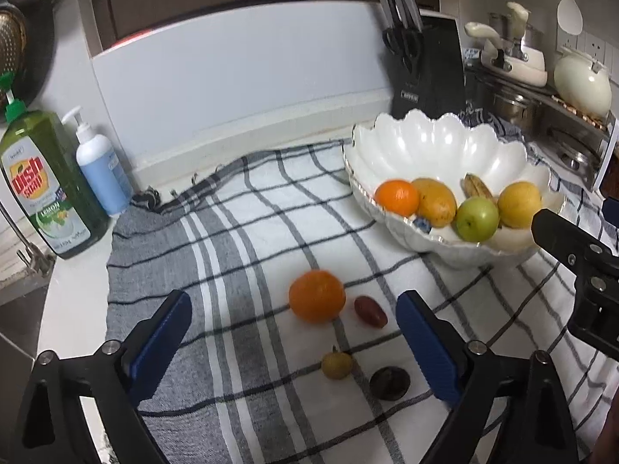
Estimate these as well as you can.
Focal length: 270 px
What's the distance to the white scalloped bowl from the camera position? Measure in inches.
14 in
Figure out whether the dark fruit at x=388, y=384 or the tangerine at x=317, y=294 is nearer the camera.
the dark fruit
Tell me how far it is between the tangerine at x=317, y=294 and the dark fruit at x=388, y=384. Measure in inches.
3 in
